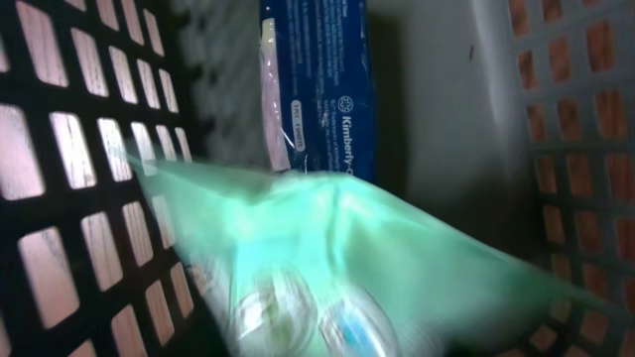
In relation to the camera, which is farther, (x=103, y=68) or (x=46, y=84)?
(x=103, y=68)

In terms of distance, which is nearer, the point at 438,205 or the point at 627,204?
the point at 627,204

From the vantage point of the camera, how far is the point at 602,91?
173mm

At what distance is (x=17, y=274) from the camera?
83 mm

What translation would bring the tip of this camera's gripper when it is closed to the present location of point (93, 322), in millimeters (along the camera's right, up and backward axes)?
(-71, -12, -8)

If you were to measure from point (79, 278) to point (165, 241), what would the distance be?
0.174 feet

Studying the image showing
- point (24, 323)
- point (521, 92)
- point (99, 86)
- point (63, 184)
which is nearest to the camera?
point (24, 323)

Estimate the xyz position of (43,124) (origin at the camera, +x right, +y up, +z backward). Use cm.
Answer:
(-8.7, 1.7, -10.2)

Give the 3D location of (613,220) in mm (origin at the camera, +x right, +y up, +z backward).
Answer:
(170, -25, -181)

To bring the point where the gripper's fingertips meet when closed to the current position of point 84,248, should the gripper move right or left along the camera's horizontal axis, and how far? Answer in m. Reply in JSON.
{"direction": "left", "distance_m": 0.077}

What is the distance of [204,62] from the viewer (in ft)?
0.730

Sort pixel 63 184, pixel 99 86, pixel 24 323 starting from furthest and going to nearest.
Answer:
pixel 99 86
pixel 63 184
pixel 24 323

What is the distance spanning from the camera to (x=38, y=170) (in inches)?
3.79

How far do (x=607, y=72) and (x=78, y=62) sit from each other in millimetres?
251

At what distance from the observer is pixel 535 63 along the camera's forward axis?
0.676 feet

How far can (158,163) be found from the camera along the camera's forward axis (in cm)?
16.4

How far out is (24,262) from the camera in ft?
0.282

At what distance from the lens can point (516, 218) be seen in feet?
0.794

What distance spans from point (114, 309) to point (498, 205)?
250mm

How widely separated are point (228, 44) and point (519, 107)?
20.9cm

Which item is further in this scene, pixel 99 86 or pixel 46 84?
pixel 99 86

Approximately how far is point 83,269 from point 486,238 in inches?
9.87

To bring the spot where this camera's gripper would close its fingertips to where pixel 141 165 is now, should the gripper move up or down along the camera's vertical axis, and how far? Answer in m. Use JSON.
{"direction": "up", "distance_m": 0.040}

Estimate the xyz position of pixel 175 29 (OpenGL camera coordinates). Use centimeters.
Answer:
(-9.5, 10.1, -21.8)

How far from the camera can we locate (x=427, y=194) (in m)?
0.239

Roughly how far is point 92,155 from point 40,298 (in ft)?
0.176

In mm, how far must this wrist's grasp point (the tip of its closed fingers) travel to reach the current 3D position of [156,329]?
81
